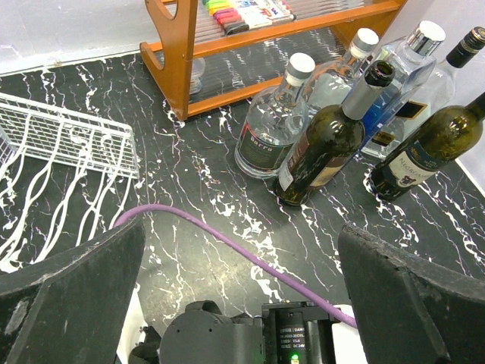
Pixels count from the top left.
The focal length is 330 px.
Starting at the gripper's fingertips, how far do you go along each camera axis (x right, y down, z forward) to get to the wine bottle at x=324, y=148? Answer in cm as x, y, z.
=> (10.8, -6.6, 27.9)
